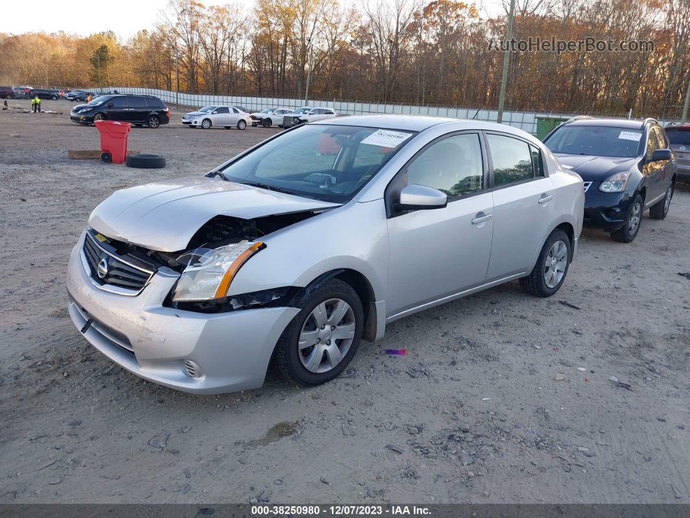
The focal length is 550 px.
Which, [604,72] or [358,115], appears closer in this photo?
[358,115]

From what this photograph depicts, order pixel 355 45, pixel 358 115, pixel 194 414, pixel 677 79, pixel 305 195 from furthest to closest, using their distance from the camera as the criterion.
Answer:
1. pixel 355 45
2. pixel 677 79
3. pixel 358 115
4. pixel 305 195
5. pixel 194 414

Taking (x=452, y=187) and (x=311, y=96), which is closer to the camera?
(x=452, y=187)

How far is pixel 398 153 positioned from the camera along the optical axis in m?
3.99

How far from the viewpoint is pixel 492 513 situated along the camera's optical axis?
2584mm

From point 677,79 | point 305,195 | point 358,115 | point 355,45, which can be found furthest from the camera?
point 355,45

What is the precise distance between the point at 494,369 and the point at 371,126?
212cm

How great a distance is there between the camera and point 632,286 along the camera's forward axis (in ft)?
20.2

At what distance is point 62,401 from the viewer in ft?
10.7

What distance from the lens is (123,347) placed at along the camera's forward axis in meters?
3.18

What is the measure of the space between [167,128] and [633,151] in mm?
27511

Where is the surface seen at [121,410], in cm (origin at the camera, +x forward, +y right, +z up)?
(323, -131, -89)

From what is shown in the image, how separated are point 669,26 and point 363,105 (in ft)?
79.2

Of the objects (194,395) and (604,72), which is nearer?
(194,395)

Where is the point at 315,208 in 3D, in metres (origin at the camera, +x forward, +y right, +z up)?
(3.49, -0.19, 0.32)

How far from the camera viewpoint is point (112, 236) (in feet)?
11.0

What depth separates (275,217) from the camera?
11.3 feet

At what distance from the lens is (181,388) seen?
302cm

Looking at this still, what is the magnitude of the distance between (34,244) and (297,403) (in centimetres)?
462

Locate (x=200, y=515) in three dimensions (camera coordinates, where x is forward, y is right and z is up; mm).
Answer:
(2475, -649, -1150)

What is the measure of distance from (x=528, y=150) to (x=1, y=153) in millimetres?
14840

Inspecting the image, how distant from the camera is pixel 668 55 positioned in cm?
4106

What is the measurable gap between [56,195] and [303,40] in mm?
71983
